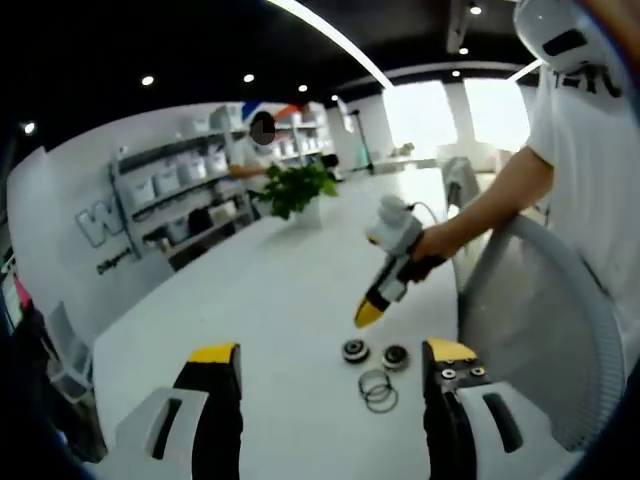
Prompt: Now determine: the surface at column 349, row 359 or the potted plant at column 295, row 189, which is farther from the camera?
Response: the potted plant at column 295, row 189

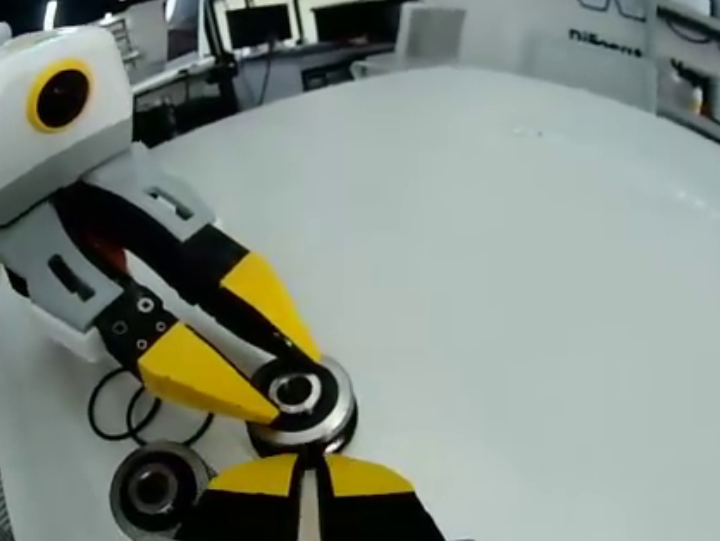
Prompt: Now determine: the surface at column 493, row 140 or the clamped metal wheel at column 302, row 395, which is farther from the camera?
Response: the surface at column 493, row 140

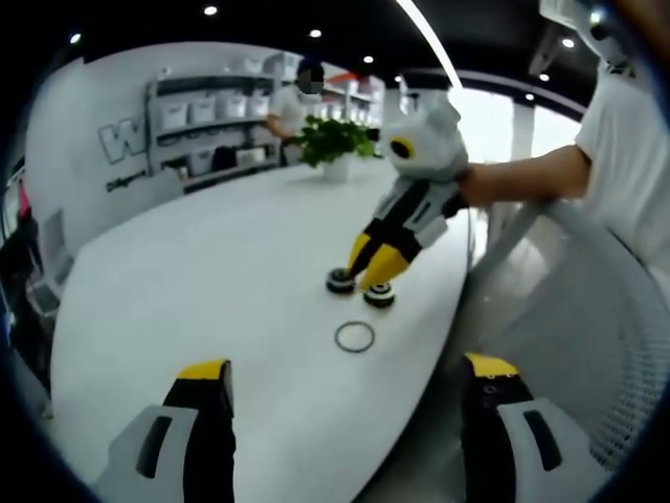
Prompt: Now determine: the surface at column 378, row 219 or the person at column 298, row 100, which is farther from the camera?
Response: the person at column 298, row 100

